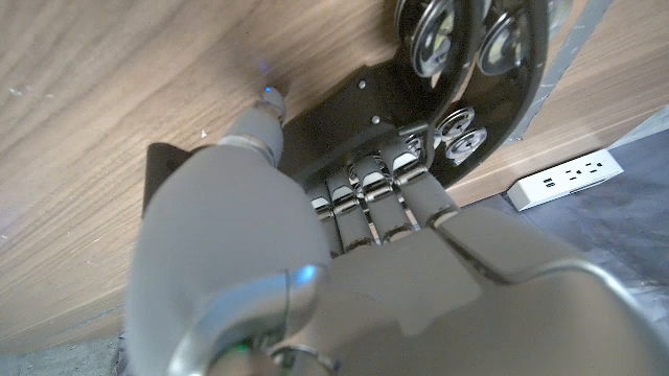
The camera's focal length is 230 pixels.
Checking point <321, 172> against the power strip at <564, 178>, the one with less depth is point <321, 172>.
